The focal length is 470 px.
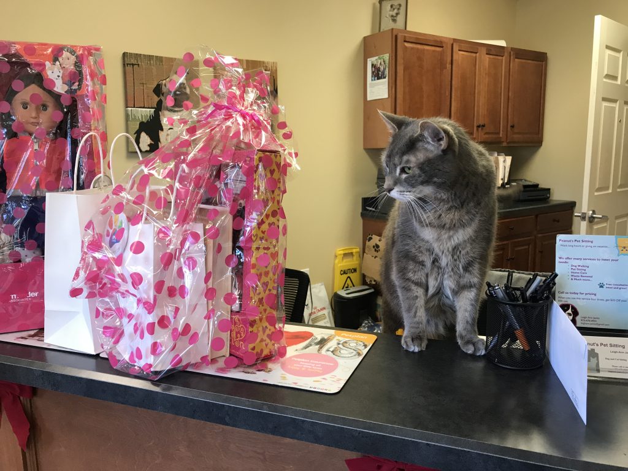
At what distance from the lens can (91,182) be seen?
1.07 m

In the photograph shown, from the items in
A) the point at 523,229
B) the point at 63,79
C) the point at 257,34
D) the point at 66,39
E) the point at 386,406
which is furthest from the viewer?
the point at 523,229

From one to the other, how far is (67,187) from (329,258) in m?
2.55

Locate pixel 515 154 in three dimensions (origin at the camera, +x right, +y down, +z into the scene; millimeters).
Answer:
(2033, -814, 4750)

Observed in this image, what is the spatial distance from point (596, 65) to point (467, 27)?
1.45 m

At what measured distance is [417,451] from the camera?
658mm

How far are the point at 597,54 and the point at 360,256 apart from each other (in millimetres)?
2081

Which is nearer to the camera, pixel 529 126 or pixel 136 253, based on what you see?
pixel 136 253

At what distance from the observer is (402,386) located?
804 mm

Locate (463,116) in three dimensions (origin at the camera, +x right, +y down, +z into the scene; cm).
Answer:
(120, -95, 377)

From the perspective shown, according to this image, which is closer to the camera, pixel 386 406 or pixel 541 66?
pixel 386 406

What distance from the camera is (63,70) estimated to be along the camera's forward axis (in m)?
1.02

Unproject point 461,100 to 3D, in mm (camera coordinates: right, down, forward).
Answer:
(1162, -1065, 3707)

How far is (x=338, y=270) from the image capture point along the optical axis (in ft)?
11.6

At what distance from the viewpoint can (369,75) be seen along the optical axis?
343 centimetres

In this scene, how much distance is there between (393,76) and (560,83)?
2031 mm

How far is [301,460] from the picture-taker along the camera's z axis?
88 cm

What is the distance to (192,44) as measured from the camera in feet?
8.79

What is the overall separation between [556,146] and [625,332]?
158 inches

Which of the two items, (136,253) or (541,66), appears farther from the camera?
(541,66)

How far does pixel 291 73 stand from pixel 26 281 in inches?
96.7

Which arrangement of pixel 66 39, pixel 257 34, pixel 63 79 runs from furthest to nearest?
pixel 257 34 → pixel 66 39 → pixel 63 79

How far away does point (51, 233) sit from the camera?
3.02ft
